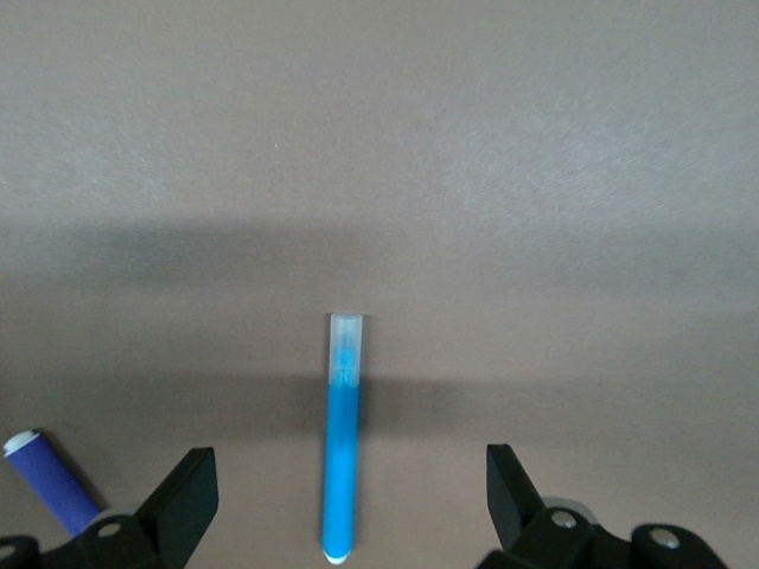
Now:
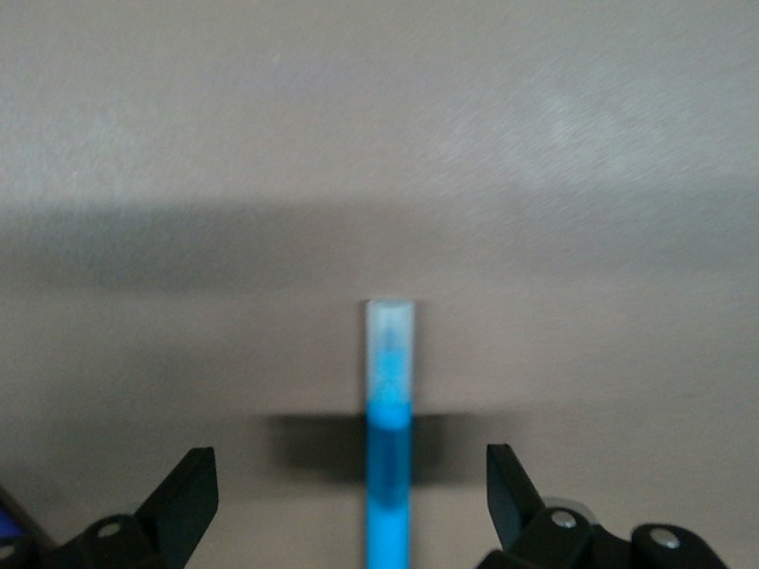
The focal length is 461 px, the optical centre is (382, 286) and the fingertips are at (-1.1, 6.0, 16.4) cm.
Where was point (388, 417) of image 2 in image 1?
[343, 395]
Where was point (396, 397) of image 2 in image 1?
[349, 382]
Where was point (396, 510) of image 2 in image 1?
[348, 459]
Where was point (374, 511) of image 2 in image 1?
[331, 458]
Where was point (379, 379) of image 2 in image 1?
[336, 369]
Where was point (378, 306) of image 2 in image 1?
[338, 317]
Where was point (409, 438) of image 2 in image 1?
[358, 410]
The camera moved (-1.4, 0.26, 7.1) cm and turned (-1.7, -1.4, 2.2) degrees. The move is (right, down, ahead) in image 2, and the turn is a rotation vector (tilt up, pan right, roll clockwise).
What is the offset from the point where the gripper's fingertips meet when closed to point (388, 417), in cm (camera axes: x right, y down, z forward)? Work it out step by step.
Match in image 1: (343, 395)
Lens distortion: small
Corrected for the turn = (343, 395) rotated by (1.7, 1.4, -2.2) degrees = (358, 382)
Shift in y = 382 - 417 = -35 px
Pixels from centre = 382 - 286 = 96 px
Depth = (focal length * move down - pixels from centre * move ahead) / shift = (461 * 0.26 - 96 * 7.1) / (-35) = (119.86 - 681.6) / (-35) = -561.74 / (-35) = 16.0 cm
Right of the camera = (x - centre x) * depth / focal length = (388 - 382) * 16.0 / 461 = 0.2 cm
Down from the camera = (y - centre y) * depth / focal length = (417 - 286) * 16.0 / 461 = 4.5 cm
Offset = (right, down, depth) - fingertips = (0.2, 4.5, 16.0) - (-1.1, 6.0, 16.4) = (1.3, -1.5, -0.4) cm
Is that point where the fingertips would close? maybe
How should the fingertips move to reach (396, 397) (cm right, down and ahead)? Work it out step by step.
Match in image 1: (349, 382)
Lens distortion: small
Corrected for the turn = (349, 382) rotated by (1.7, 1.4, -2.2) degrees = (364, 369)
Shift in x = 364 - 396 = -32 px
Pixels from centre = 364 - 382 = -18 px
Depth = (focal length * move right - pixels from centre * move ahead) / shift = (461 * (-1.4) - (-18) * 7.1) / (-32) = (-645.4 - (-127.8)) / (-32) = -517.6 / (-32) = 16.2 cm
Right of the camera = (x - centre x) * depth / focal length = (396 - 382) * 16.2 / 461 = 0.5 cm
Down from the camera = (y - centre y) * depth / focal length = (397 - 286) * 16.2 / 461 = 3.9 cm
Offset = (right, down, depth) - fingertips = (0.5, 3.9, 16.2) - (-1.1, 6.0, 16.4) = (1.6, -2.1, -0.2) cm
Is that point where the fingertips would close? no
